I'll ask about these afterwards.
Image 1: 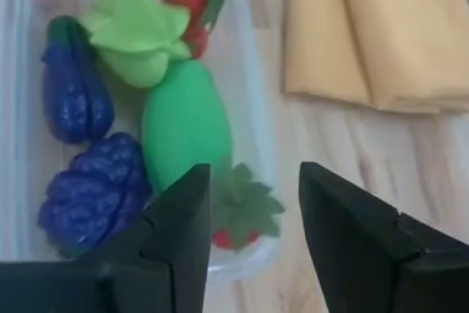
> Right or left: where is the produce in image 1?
left
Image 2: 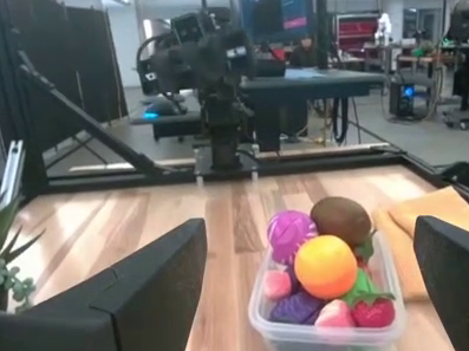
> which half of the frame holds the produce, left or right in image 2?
right
